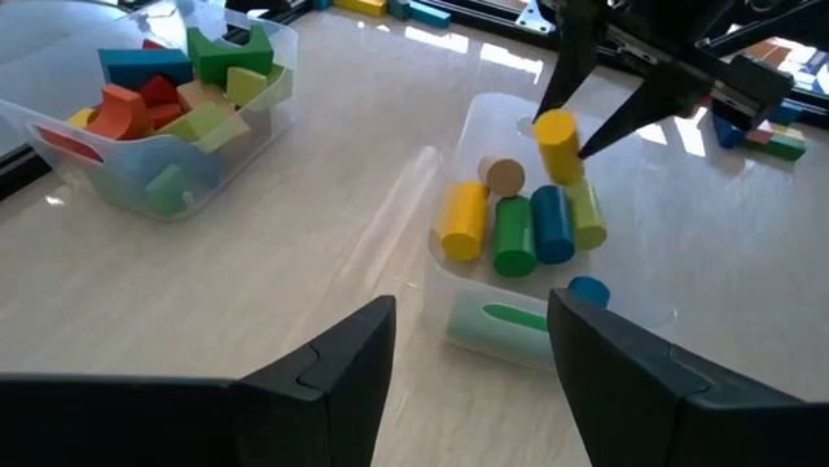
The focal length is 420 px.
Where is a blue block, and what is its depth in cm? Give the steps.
Pixel: (131, 65)
Edges: (146, 49), (146, 82)
Span in the image = 82 - 49 = 33 px
Physical span ≈ 2.7 cm
Distance from the camera = focal length * physical span / span in the image = 420 * 2.7 / 33 = 34.4 cm
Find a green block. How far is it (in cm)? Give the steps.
Pixel: (214, 57)
Edges: (189, 57), (272, 54)
Span in the image = sqrt((272 - 189)^2 + (57 - 54)^2) = 83 px
Physical span ≈ 6.5 cm
Distance from the camera = focal length * physical span / span in the image = 420 * 6.5 / 83 = 32.9 cm
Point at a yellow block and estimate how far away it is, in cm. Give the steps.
Pixel: (461, 219)
Edges: (439, 214), (486, 224)
Span in the image = sqrt((486 - 439)^2 + (224 - 214)^2) = 48 px
Physical span ≈ 3.8 cm
Distance from the camera = focal length * physical span / span in the image = 420 * 3.8 / 48 = 33.2 cm
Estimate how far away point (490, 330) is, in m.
0.266
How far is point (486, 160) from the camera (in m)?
0.345
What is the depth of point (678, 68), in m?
0.249
